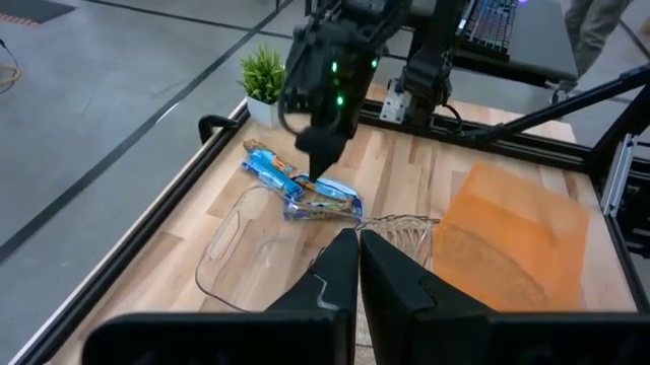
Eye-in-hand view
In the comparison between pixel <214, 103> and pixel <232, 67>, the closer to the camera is pixel <214, 103>.
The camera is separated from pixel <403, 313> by 6.1 cm.
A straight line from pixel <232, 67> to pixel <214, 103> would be 48.9 cm long.
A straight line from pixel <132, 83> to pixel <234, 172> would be 216.7 cm long.
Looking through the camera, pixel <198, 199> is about 56.4 cm away.
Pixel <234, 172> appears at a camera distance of 61.0 cm.
